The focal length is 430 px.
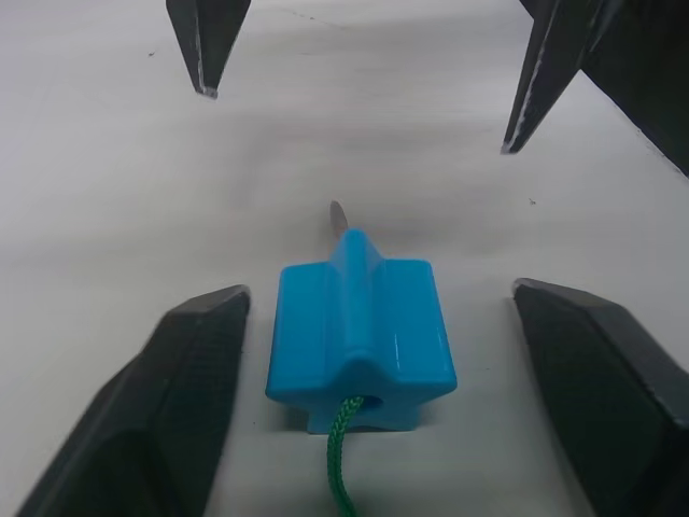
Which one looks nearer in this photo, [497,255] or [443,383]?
[443,383]

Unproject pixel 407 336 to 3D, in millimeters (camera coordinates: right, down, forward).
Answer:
(11, 14, 76)

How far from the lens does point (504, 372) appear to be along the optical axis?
92 mm

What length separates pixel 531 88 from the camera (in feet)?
0.276

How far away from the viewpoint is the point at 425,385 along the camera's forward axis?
0.233ft

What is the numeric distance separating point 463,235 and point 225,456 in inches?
3.08

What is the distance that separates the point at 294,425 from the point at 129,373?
0.038 metres

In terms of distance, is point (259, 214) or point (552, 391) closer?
point (552, 391)

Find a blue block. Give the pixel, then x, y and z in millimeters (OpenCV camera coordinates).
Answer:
(361, 335), at (3, 12, 67)

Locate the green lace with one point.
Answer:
[335, 472]

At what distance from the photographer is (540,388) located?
85 millimetres

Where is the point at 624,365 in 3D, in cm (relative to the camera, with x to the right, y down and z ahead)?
(4.2, 1.6, 6.2)

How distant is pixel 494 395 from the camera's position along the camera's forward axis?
0.293 ft

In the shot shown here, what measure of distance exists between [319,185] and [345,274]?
6.1cm

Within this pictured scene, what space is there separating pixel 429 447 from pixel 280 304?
4.1 cm

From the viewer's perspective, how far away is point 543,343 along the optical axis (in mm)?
84

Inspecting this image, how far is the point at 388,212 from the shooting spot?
0.401 feet

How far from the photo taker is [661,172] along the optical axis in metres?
0.128
